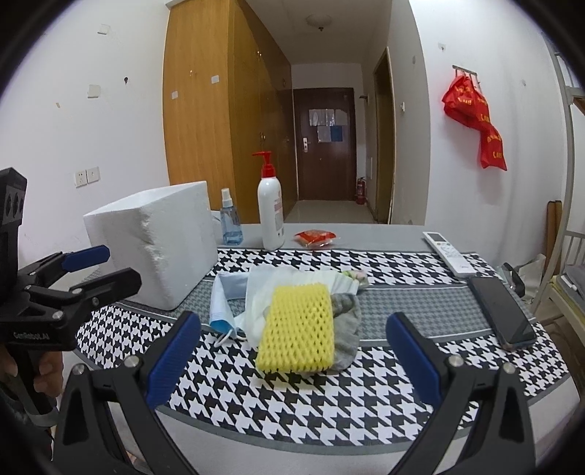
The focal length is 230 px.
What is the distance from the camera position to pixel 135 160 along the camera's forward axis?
45.35 inches

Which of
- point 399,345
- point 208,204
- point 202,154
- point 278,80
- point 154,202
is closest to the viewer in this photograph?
point 399,345

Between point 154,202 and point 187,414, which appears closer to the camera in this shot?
point 187,414

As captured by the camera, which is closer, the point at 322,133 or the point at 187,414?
the point at 187,414

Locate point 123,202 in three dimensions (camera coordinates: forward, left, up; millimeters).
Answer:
(338, 330, 91)

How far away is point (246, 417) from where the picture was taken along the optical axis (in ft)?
0.51

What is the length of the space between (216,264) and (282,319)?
250 mm

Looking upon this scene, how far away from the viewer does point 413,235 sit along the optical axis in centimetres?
49.6

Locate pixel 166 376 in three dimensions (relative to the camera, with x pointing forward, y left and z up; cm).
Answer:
(6.7, 4.9, -5.0)

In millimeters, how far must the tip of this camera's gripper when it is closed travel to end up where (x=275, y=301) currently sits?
125

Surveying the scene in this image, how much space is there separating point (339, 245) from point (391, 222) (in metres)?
1.83

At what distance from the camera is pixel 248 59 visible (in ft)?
4.50

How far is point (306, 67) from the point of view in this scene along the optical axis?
9.651 feet

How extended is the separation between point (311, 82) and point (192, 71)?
106.37 inches

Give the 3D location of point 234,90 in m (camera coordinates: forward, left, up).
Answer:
(1.267, 0.416, 1.125)

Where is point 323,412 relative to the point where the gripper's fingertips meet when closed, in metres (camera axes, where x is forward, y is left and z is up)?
(0.029, -0.026, -0.108)

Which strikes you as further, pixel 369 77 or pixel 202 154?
pixel 369 77

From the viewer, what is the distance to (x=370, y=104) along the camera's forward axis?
2549mm

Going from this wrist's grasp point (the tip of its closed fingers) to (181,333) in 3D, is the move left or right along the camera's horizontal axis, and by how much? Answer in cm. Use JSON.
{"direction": "left", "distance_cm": 5.1}

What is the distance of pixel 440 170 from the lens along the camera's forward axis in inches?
42.54

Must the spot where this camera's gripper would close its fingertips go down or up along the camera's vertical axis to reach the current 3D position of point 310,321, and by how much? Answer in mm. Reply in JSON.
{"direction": "down", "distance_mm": 35}

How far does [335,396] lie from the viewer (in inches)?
6.80

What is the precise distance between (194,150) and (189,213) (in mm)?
1379

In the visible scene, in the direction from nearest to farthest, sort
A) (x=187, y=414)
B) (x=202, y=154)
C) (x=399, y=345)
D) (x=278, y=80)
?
(x=399, y=345), (x=187, y=414), (x=202, y=154), (x=278, y=80)

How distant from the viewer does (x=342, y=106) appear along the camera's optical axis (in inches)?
124.72

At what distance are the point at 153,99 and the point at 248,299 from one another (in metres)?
1.77

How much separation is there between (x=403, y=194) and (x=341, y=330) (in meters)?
1.77
